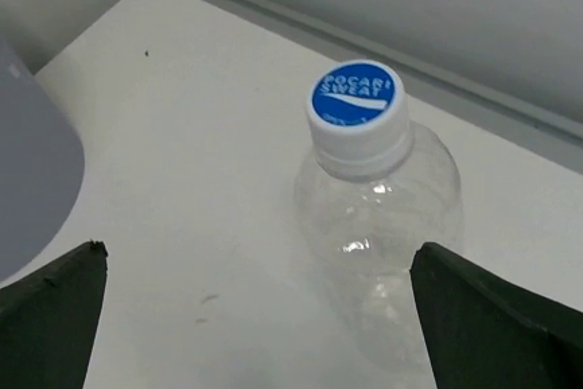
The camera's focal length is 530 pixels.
Give me the fingertip distance to the blue label.
(a) 15.9 centimetres
(b) 9.4 centimetres
(c) 5.5 centimetres
(c) 5.5 centimetres
how far forward must the claw go to be level with the bottle
(a) 4.6 centimetres
(b) 3.0 centimetres
(c) 1.3 centimetres
(d) 2.0 centimetres
(b) 3.0 centimetres
Please report the left/right offset of the bottle from the gripper.
(a) 4.0 centimetres to the right
(b) 4.0 centimetres to the left
(a) 4.0 centimetres to the right
